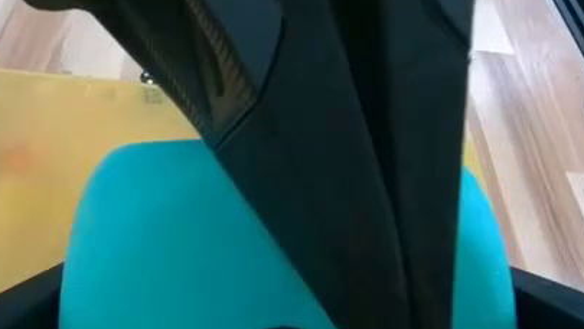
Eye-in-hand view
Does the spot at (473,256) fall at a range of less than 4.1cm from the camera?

nope

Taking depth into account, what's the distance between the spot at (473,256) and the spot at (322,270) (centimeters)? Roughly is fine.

3cm

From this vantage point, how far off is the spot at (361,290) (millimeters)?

55mm

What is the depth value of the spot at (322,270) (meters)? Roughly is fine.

0.06m

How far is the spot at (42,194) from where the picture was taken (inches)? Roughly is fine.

9in

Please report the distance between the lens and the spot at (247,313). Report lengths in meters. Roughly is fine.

0.06m

